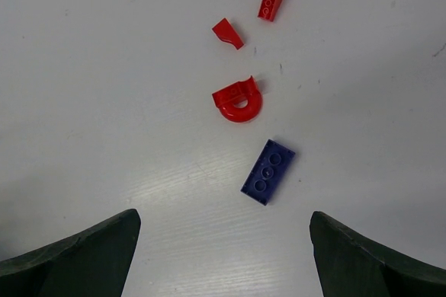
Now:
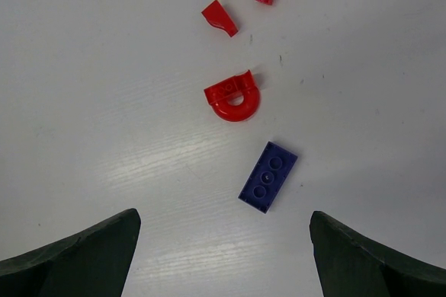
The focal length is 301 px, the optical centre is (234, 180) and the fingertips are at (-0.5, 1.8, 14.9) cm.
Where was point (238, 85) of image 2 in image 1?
[242, 90]
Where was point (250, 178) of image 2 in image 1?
[251, 173]
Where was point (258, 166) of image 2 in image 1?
[259, 162]
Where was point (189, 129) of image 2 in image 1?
[199, 130]
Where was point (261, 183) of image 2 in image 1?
[261, 177]
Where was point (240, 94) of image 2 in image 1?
[244, 98]
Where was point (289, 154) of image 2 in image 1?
[287, 151]
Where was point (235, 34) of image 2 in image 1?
[241, 47]
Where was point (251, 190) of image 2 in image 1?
[252, 183]
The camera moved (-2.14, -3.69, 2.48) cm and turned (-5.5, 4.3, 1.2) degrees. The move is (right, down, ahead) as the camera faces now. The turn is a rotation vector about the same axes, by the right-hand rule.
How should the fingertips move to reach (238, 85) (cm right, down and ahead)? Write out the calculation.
Same point in image 1: (242, 90)
Lens distortion: small
Without the rotation = (242, 90) rotated by (5.5, -4.3, -1.2) degrees = (217, 57)
Parallax in y = 57 − 85 = -28 px
Pixels from centre = 57 − 180 = -123 px
Depth = (focal length × move down − pixels from centre × move ahead) / parallax = (301 × (-3.69) − (-123) × 2.48) / (-28) = (-1110.69 − (-305.04)) / (-28) = -805.65 / (-28) = 28.8 cm
Right of the camera = (x − centre x) × depth / focal length = (238 − 234) × 28.8 / 301 = 0.4 cm
Down from the camera = (y − centre y) × depth / focal length = (85 − 180) × 28.8 / 301 = -9.1 cm
Offset = (right, down, depth) − fingertips = (0.4, -9.1, 28.8) − (-0.5, 1.8, 14.9) = (0.9, -10.9, 13.9) cm
Between the fingers? no
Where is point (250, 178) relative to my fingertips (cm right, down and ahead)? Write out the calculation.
Same point in image 1: (251, 173)
Lens distortion: small
Without the rotation = (251, 173) rotated by (5.5, -4.3, -1.2) degrees = (228, 144)
Parallax in y = 144 − 178 = -34 px
Pixels from centre = 144 − 180 = -36 px
Depth = (focal length × move down − pixels from centre × move ahead) / parallax = (301 × (-3.69) − (-36) × 2.48) / (-34) = (-1110.69 − (-89.28)) / (-34) = -1021.41 / (-34) = 30.0 cm
Right of the camera = (x − centre x) × depth / focal length = (250 − 234) × 30.0 / 301 = 1.6 cm
Down from the camera = (y − centre y) × depth / focal length = (178 − 180) × 30.0 / 301 = -0.2 cm
Offset = (right, down, depth) − fingertips = (1.6, -0.2, 30.0) − (-0.5, 1.8, 14.9) = (2.1, -2.0, 15.1) cm
Between the fingers? no
